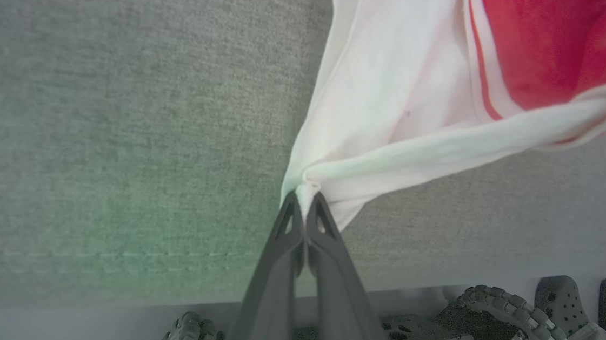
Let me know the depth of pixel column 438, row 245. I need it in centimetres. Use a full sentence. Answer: Along the camera's viewing axis, pixel column 438, row 245 is 13.7 cm out.
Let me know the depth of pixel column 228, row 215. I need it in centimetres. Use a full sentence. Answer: Along the camera's viewing axis, pixel column 228, row 215 is 9.8 cm out.
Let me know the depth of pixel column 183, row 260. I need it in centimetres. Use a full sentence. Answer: Along the camera's viewing axis, pixel column 183, row 260 is 9.7 cm out.
